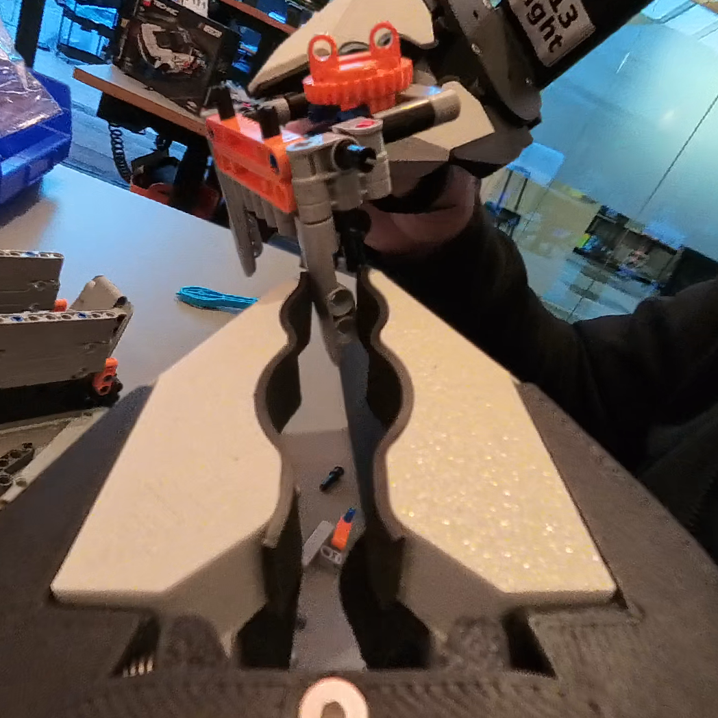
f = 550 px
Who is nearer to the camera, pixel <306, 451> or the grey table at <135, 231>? pixel <306, 451>
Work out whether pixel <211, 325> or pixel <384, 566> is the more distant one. pixel <211, 325>
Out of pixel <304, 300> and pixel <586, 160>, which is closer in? pixel <304, 300>
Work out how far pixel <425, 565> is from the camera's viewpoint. approximately 6.9 centimeters
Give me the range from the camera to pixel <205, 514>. approximately 7.2 centimeters
